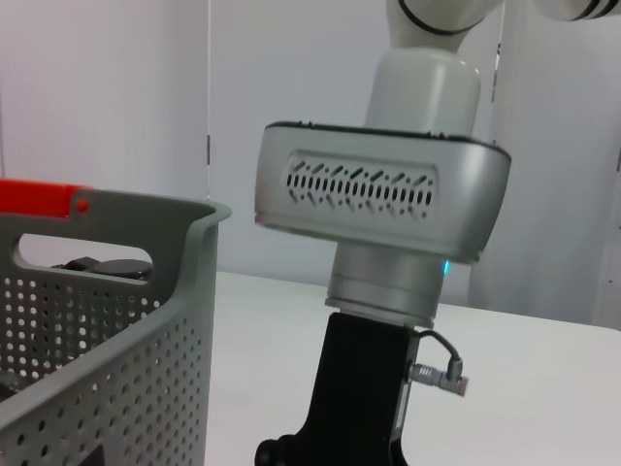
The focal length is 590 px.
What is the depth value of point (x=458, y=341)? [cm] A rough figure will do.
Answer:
~67cm
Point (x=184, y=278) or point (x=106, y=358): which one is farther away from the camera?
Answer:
Point (x=184, y=278)
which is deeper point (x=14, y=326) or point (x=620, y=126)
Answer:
Point (x=620, y=126)
